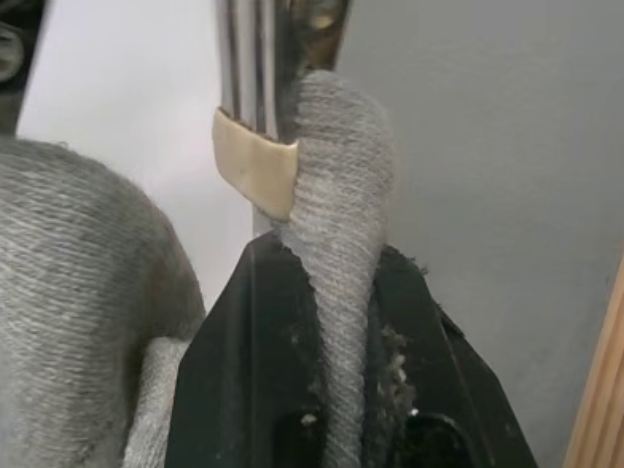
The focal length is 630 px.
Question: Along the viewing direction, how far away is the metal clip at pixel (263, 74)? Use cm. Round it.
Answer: It's roughly 8 cm from the lens.

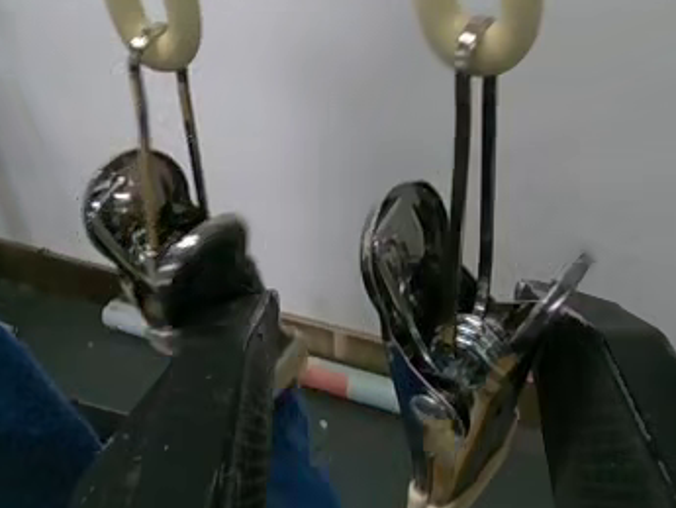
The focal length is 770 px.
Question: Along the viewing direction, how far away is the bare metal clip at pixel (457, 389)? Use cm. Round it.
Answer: It's roughly 10 cm from the lens.

